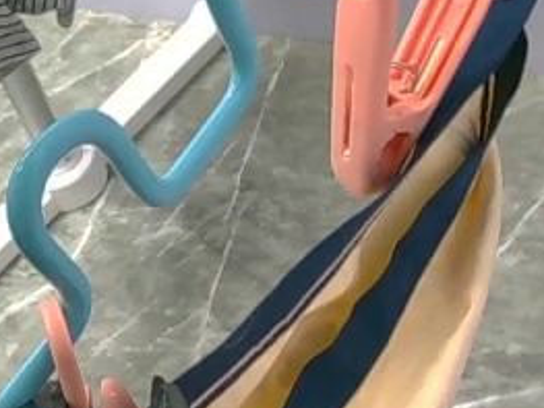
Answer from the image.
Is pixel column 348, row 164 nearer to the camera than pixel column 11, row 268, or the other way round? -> Pixel column 348, row 164.
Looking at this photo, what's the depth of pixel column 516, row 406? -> About 46.0 centimetres.
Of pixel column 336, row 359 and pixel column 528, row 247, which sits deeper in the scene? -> Pixel column 528, row 247.
